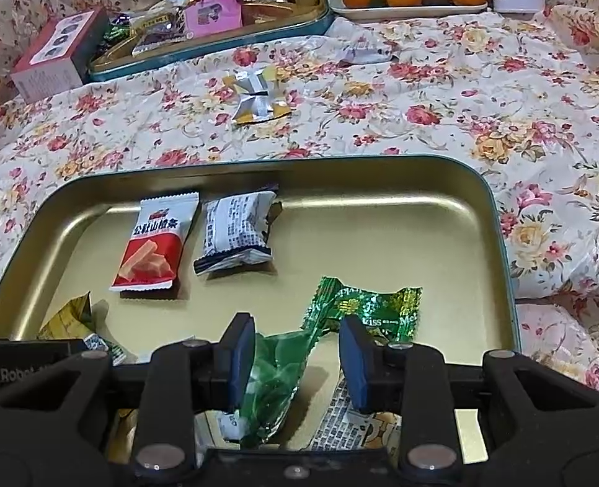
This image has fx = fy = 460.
the point at (491, 225) observed depth - 9.2 in
the point at (66, 167) observed depth - 16.1 in
the point at (25, 314) observed depth - 11.1 in
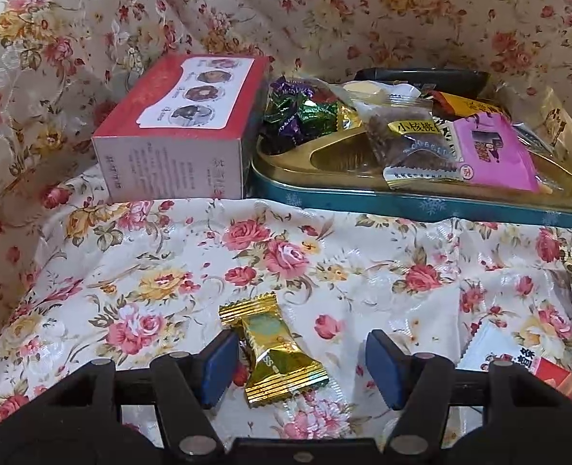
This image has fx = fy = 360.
the point at (84, 68) observed depth - 8.4 in
the point at (361, 160) observed depth - 8.9 in
the point at (189, 180) observed depth - 8.5 in
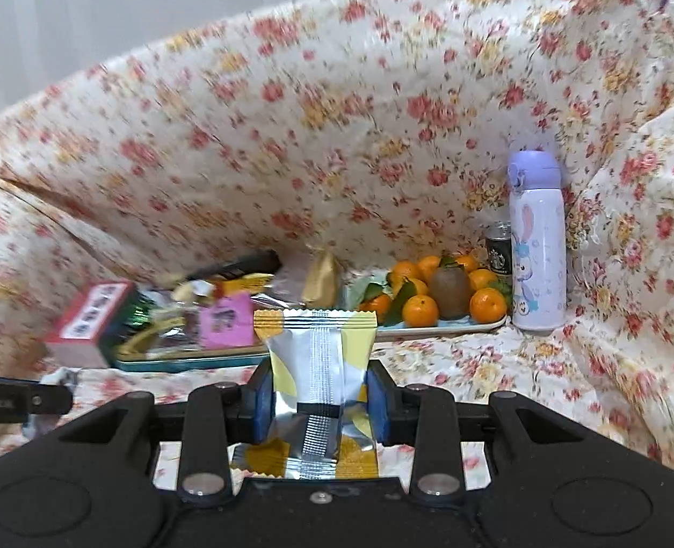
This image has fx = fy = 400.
the point at (335, 207) observed depth - 20.3 in
the point at (23, 84) observed depth - 18.7 in
the point at (617, 540) observed depth - 1.4 in
